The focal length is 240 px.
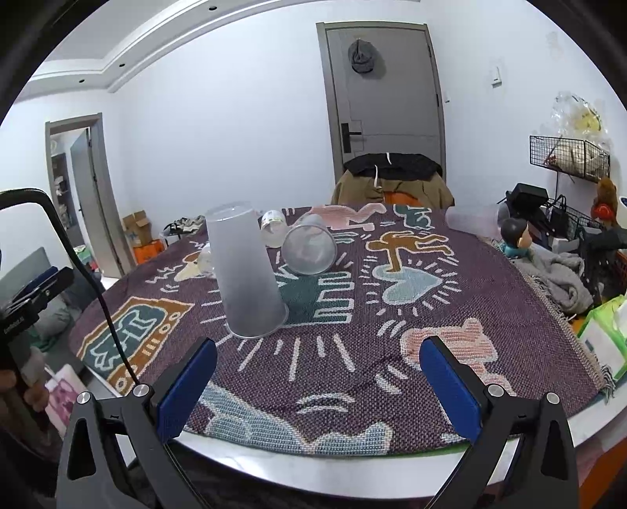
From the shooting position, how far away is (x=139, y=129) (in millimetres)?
1673

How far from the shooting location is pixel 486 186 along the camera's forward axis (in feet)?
3.330

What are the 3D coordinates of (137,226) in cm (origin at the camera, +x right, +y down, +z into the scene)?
(-195.6, -46.6, 206.8)

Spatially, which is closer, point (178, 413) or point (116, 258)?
point (178, 413)

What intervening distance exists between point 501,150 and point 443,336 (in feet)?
3.673

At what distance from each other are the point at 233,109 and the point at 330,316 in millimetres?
2000

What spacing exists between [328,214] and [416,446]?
1.866 feet

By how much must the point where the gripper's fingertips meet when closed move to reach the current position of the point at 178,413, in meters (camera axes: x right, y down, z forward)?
(-0.049, 0.014, -0.066)

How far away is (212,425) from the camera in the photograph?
0.560 feet

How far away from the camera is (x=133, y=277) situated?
16.02 inches

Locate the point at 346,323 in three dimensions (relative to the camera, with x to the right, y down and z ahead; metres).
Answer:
(0.034, 0.063, 0.276)

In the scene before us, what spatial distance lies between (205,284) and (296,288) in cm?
17.8

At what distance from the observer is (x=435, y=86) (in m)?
1.272

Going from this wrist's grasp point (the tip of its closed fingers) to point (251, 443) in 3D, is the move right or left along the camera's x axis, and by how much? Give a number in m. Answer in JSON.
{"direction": "left", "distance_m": 0.055}

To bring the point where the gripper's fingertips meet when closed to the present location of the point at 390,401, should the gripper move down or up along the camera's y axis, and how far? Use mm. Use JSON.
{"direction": "down", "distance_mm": 78}

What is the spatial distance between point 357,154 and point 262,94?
90.9cm

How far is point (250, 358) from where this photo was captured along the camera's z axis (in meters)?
0.245

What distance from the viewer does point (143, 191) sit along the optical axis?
2013 millimetres

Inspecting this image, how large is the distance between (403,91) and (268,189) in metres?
1.338

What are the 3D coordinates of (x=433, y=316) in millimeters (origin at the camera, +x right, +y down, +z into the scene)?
(144, 58, 271)

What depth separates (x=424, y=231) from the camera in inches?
20.50

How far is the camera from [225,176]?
1.864m

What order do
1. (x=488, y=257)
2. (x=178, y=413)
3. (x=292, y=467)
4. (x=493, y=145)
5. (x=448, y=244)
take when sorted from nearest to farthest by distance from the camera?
(x=178, y=413), (x=292, y=467), (x=488, y=257), (x=448, y=244), (x=493, y=145)

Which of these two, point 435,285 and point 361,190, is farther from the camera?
point 361,190

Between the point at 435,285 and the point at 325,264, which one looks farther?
the point at 325,264

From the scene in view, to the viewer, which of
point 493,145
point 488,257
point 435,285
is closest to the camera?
point 435,285

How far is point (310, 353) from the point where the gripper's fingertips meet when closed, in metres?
0.131
